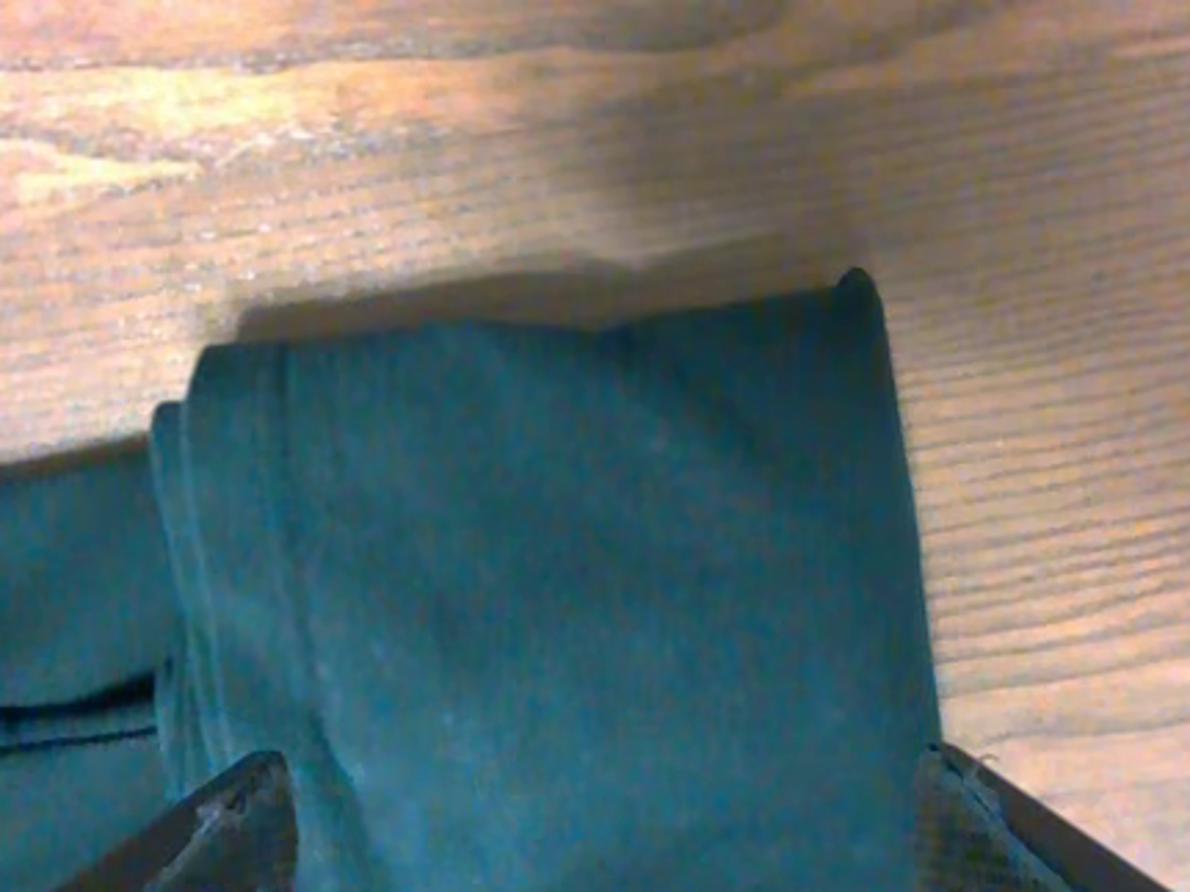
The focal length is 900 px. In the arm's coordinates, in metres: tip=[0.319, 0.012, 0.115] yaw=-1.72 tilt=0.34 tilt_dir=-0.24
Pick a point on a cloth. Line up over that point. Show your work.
Cloth: at (498, 564)
Where the gripper would land: (583, 610)
Gap right in the image ≈ -0.019 m
Gap up in the image ≈ 0.010 m
Image right, in the arm's axes = (cos(yaw), sin(yaw)) = (cos(-1.72), sin(-1.72)) = (-0.149, -0.989)
Image up, in the arm's axes = (-sin(yaw), cos(yaw)) = (0.989, -0.149)
Move = gap right × image right + gap up × image up = -0.019 × (-0.149, -0.989) + 0.010 × (0.989, -0.149) = (0.013, 0.017) m
Goal = tip + move = (0.319, 0.012) + (0.013, 0.017) = (0.332, 0.029) m
Distance to move = √(0.013² + 0.017²) = 0.021 m
Lined up to begin with (within 0.02 m)? 0.021 ≥ 0.02, so no
